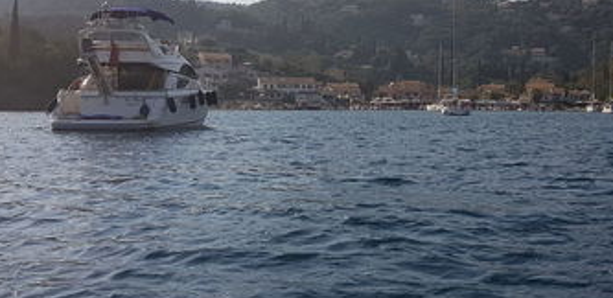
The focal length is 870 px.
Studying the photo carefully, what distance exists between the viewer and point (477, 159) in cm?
3075

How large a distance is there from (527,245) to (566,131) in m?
49.4

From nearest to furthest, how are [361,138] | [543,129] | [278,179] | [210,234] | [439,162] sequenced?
1. [210,234]
2. [278,179]
3. [439,162]
4. [361,138]
5. [543,129]

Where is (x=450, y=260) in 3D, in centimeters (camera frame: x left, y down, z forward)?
(-188, 146, 1144)

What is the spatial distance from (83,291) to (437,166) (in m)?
18.7

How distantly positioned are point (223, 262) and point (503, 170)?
1558 centimetres

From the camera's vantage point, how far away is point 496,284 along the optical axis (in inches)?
391

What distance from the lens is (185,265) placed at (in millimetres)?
11431

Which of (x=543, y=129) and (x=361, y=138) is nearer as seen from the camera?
(x=361, y=138)

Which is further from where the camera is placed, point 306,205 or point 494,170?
point 494,170

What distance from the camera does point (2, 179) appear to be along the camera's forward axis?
23.8 metres

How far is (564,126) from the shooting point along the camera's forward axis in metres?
73.0

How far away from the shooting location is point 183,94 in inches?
2141

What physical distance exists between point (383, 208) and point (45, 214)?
6.25 metres

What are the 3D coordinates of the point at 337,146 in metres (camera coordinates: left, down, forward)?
(-1.44, -0.13, 40.05)

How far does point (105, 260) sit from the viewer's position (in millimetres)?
11945

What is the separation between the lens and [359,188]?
68.2ft

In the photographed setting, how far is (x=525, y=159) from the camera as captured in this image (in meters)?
30.6

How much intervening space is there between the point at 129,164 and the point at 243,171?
4808mm

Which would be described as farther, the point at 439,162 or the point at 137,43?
the point at 137,43

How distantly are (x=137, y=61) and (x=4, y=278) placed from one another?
41.8 m

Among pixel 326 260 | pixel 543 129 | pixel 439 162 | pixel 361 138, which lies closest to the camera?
pixel 326 260

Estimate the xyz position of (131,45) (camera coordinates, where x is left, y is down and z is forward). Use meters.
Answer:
(10.07, -6.05, 51.74)
